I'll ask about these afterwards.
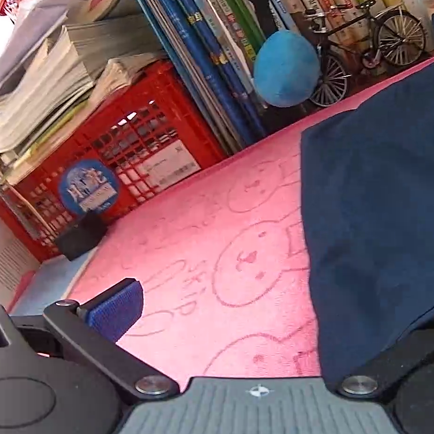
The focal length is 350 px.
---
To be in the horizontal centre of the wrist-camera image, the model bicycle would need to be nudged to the left.
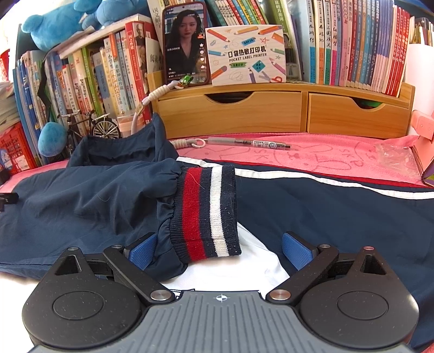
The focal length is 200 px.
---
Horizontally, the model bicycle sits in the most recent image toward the left.
